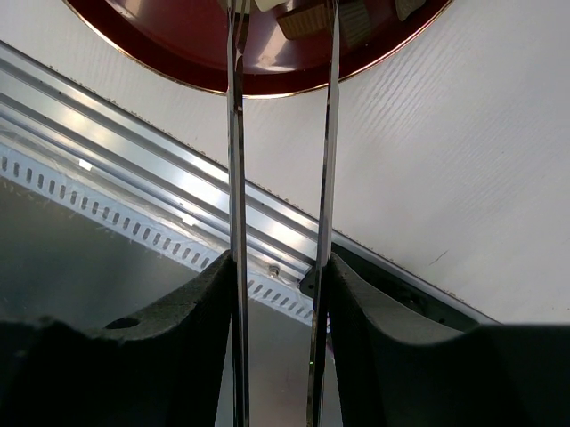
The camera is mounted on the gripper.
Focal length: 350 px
Input: How far does the spot at 252,36 lie from the point of view of this shot?
Output: 23.6 cm
Input: Checking: how far is the spot at 480,70 from my camera right now?
Output: 23.9 cm
Input: How far is it from the spot at 511,112 over to the spot at 80,66?
Output: 32.8 cm
